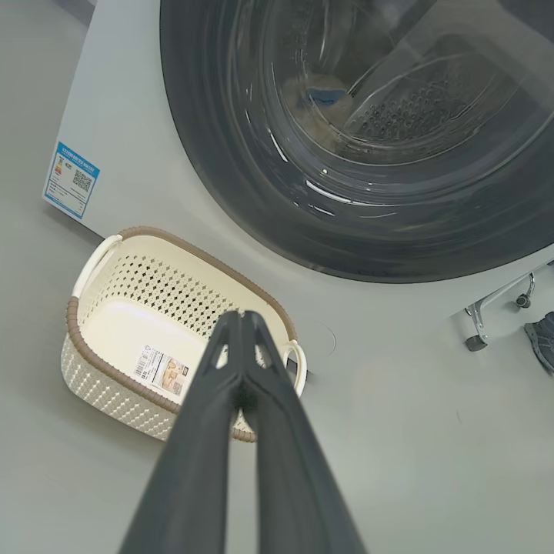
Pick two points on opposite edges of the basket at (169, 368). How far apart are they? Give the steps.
Actual span ≈ 24.2 cm
Endpoints: (136, 429), (227, 267)
Apparent span = √((227 - 136)² + (429 - 267)²) = 186 px
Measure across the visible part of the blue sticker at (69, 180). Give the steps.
Actual span ≈ 7.0 cm
Endpoints: (50, 172), (92, 189)
Apparent span = √((92 - 50)² + (189 - 172)²) = 45 px
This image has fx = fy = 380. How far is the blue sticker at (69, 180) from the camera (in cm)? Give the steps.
Distance from the camera = focal length · actual span / apparent span = 380 · 7.0 / 45 = 59.1 cm
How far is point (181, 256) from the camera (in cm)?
53.8
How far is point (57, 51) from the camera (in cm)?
89.0
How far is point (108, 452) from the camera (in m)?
0.453
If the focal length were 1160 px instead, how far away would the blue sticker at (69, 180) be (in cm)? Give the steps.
Distance from the camera = focal length · actual span / apparent span = 1160 · 7.0 / 45 = 180.4 cm
